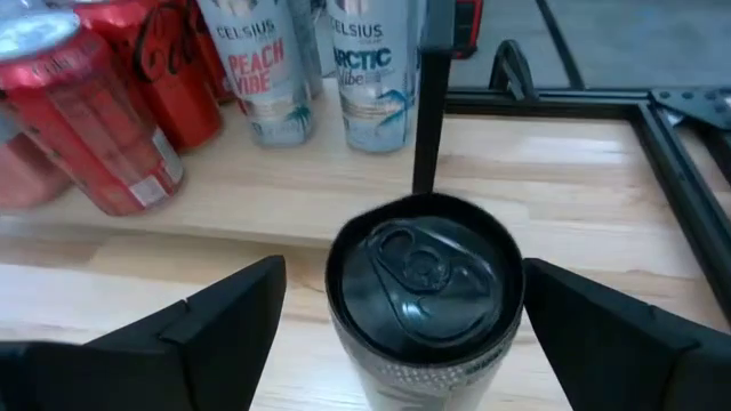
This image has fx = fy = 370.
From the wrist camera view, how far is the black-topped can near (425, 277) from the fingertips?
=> Approx. 0.4 in.
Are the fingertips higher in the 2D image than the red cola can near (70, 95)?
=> No.
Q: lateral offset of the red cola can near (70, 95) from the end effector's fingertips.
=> 6.8 in to the left.
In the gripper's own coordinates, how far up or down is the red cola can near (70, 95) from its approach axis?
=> 1.7 in up.
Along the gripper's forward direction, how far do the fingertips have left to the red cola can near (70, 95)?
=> Approx. 4.3 in.
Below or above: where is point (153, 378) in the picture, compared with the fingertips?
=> Below.
